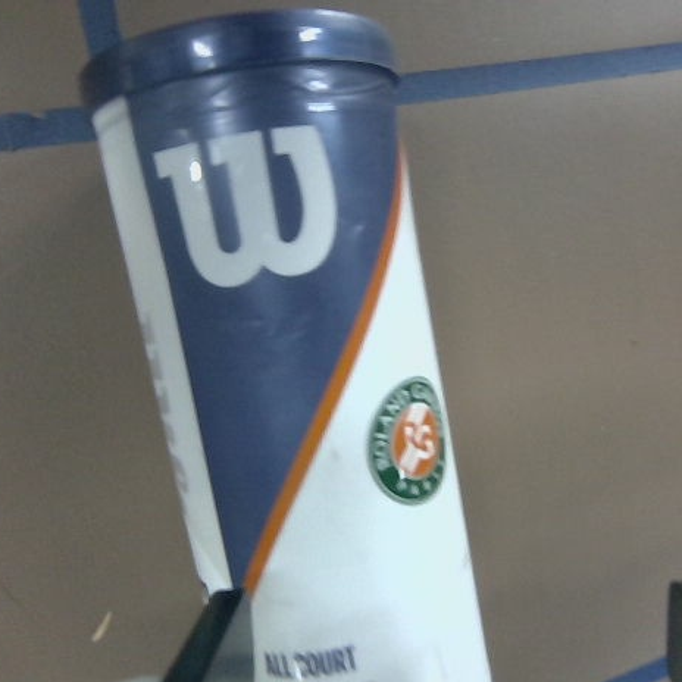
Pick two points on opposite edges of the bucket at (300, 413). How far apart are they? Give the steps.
True size ≈ 7.0 cm
Opposite edges: (152, 384), (436, 351)
Size in the image = √((436 - 152)² + (384 - 351)²) = 286 px
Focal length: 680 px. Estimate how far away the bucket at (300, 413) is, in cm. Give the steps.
Depth = focal length × true size / size in the image = 680 × 7.0 / 286 = 16.6 cm
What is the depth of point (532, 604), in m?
0.271
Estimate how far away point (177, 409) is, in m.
0.162
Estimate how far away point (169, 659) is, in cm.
22.7
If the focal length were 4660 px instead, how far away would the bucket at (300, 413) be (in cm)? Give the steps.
Depth = focal length × true size / size in the image = 4660 × 7.0 / 286 = 114.1 cm
